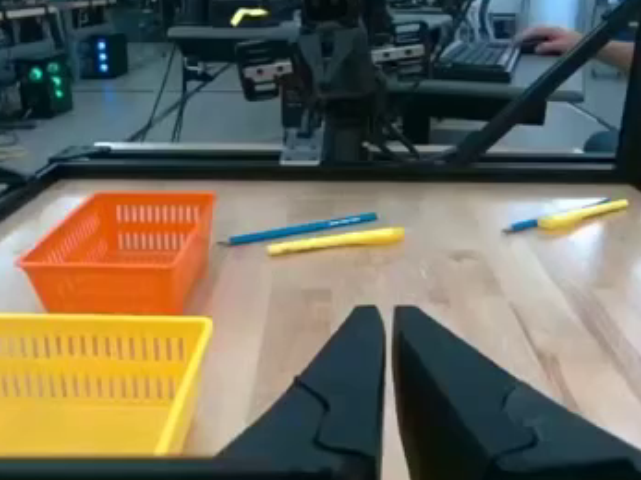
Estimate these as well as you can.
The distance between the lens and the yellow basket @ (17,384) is 35.2 centimeters.
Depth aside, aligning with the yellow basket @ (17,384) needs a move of 20.0 centimeters to the left and 15.0 centimeters down.
